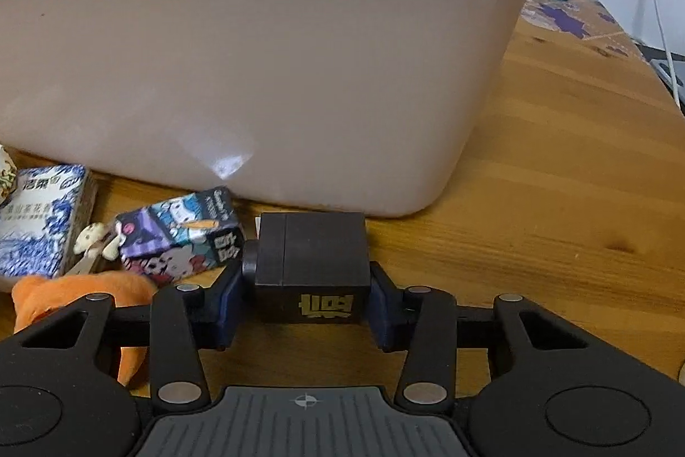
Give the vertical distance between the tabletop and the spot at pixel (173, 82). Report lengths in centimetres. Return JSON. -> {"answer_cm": 7.5}
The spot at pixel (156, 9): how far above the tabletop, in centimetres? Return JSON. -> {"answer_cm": 10.4}
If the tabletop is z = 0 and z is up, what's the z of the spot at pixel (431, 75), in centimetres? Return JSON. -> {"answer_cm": 8.8}
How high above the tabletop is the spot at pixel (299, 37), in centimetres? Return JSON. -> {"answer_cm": 9.6}
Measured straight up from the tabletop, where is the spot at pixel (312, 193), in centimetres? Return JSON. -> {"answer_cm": 2.1}
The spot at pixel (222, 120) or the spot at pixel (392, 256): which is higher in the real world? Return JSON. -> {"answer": "spot at pixel (222, 120)"}
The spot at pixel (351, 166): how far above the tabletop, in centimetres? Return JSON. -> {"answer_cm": 4.2}
